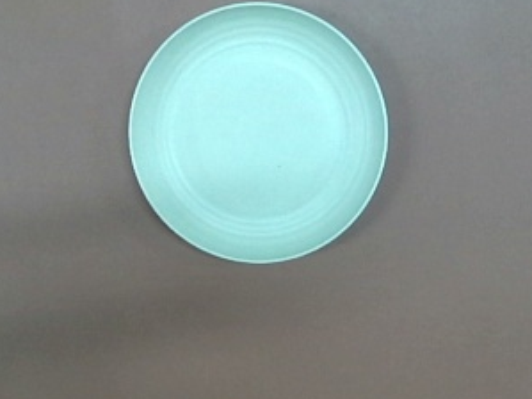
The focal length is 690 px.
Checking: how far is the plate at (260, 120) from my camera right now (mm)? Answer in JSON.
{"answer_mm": 607}
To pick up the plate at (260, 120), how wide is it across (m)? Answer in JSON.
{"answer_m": 0.223}
